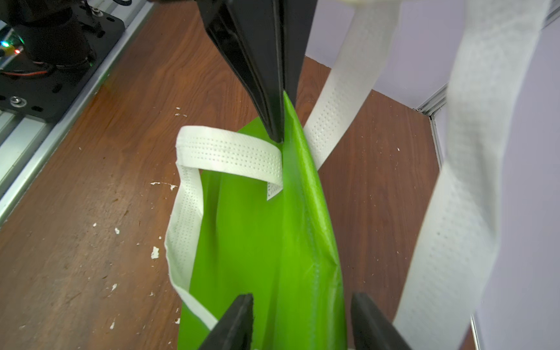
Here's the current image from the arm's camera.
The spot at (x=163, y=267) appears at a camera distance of 27.3 centimeters.
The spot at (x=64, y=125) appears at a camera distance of 30.3 centimeters.
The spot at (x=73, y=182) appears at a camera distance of 28.0 centimeters.
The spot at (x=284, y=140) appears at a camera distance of 13.6 centimeters.
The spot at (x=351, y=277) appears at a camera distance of 35.7 centimeters.
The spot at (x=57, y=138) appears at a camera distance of 29.4 centimeters.
